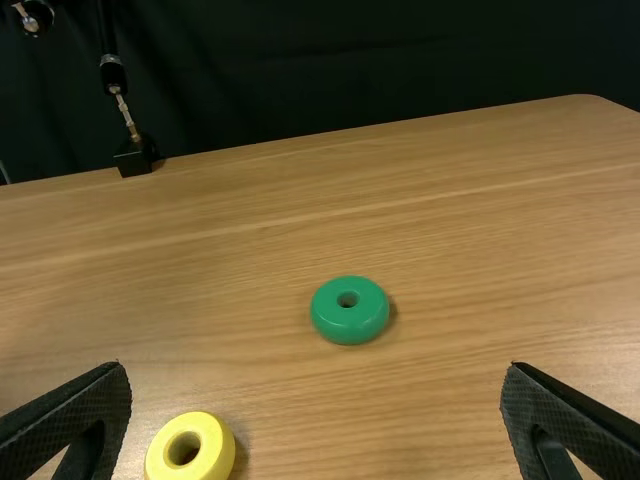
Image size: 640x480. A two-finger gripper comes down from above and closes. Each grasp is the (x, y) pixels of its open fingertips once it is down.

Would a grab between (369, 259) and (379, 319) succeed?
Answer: No

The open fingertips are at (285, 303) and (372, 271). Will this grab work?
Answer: No

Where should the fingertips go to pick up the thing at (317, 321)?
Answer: [[299, 320], [402, 310]]

